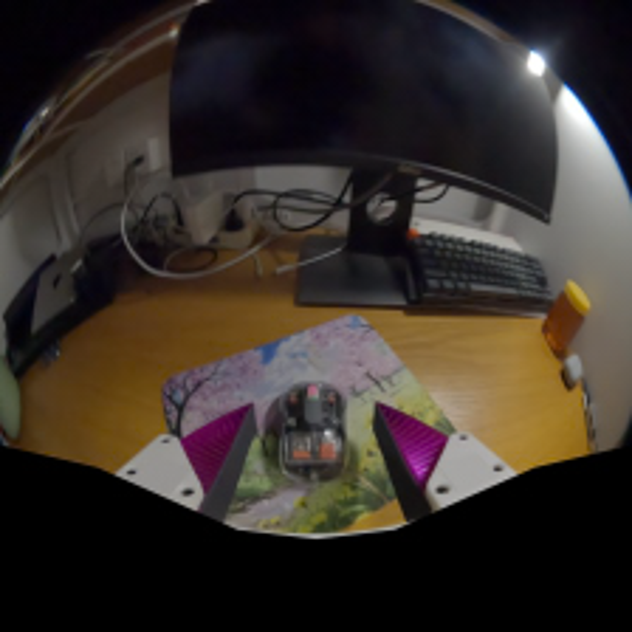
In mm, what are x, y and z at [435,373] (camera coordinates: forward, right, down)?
(262, 141, 69)

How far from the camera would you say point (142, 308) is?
32.4cm

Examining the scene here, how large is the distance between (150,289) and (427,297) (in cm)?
44.2

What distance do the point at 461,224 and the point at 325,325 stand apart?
1.413 feet

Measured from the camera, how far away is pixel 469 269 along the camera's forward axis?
1.065 feet

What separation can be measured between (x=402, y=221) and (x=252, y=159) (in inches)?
10.16

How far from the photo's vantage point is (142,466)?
0.07 metres

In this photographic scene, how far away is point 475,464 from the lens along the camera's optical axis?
71 mm

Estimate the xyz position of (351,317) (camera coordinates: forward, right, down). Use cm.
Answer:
(32.1, 4.6, 0.3)

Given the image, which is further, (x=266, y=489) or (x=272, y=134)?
(x=272, y=134)

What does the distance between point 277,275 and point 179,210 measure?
0.26m

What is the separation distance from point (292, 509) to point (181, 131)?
396 mm

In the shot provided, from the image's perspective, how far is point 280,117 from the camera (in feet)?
0.62

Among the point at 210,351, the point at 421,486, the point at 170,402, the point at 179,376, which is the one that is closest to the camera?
the point at 421,486

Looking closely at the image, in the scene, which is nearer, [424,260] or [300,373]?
[300,373]

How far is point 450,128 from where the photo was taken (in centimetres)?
18.4

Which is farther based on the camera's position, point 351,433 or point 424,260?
point 424,260

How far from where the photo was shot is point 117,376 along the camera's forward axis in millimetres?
233

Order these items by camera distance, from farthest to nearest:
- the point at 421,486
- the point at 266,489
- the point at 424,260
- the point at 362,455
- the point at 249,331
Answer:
1. the point at 424,260
2. the point at 249,331
3. the point at 362,455
4. the point at 266,489
5. the point at 421,486

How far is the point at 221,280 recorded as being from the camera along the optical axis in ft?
1.24

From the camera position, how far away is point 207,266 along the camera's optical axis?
407 millimetres

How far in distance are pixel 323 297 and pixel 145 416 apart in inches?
10.78

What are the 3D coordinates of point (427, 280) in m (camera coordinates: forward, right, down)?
(0.306, 0.149, -0.046)
